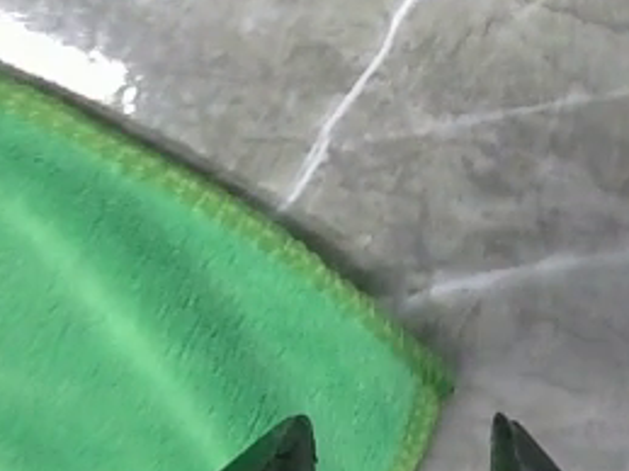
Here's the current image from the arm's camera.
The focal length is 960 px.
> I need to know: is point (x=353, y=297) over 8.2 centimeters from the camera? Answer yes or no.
Yes.
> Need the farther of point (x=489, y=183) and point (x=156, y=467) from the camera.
point (x=156, y=467)
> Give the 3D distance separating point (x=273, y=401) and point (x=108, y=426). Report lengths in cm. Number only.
3.4
